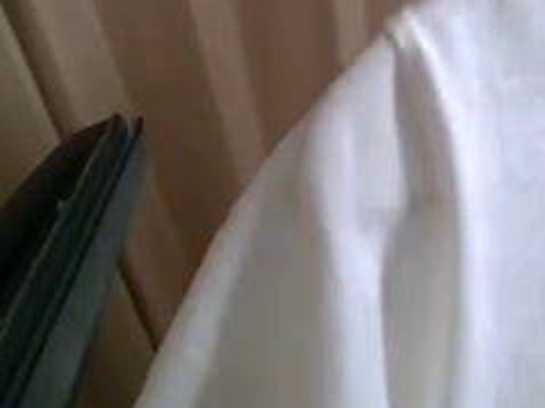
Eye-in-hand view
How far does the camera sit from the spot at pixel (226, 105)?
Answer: About 94.6 cm.
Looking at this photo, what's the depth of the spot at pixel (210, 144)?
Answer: About 96.9 cm.
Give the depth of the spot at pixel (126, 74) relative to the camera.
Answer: About 85.2 cm.
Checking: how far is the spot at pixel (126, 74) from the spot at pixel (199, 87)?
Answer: About 9.6 cm.
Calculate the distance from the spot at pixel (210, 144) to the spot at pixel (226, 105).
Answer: About 5.7 cm.
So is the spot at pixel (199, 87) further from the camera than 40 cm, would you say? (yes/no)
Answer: Yes.
